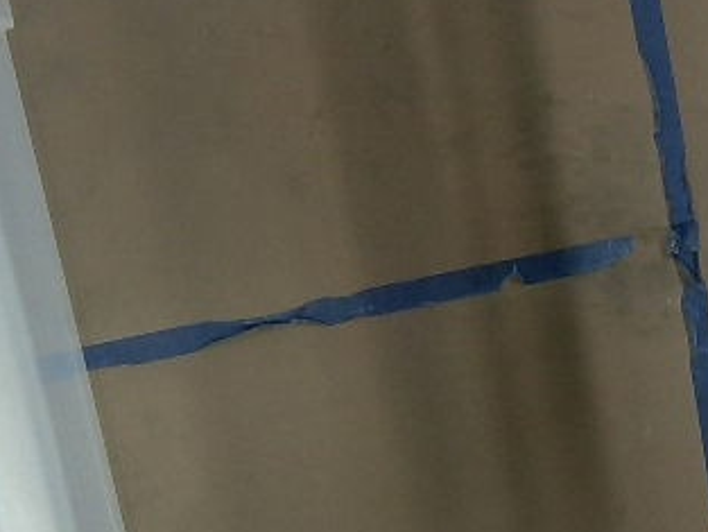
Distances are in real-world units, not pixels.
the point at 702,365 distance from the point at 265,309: 154 millimetres
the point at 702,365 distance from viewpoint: 361 millimetres
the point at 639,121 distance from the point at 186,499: 205 millimetres
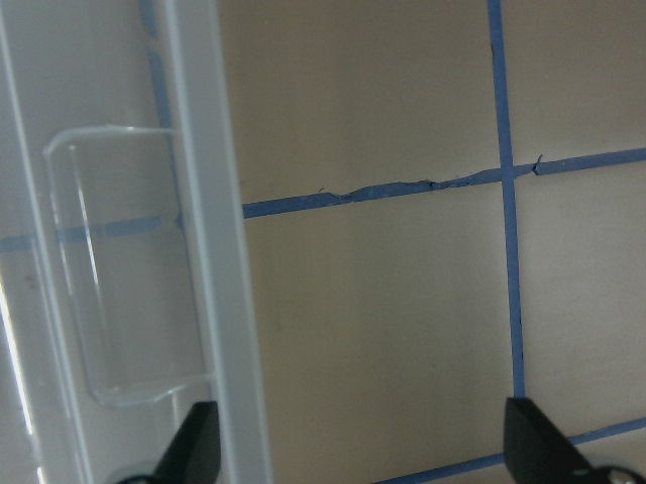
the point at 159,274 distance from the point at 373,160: 171 millimetres
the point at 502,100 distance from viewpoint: 345 millimetres
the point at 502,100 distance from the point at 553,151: 58 millimetres
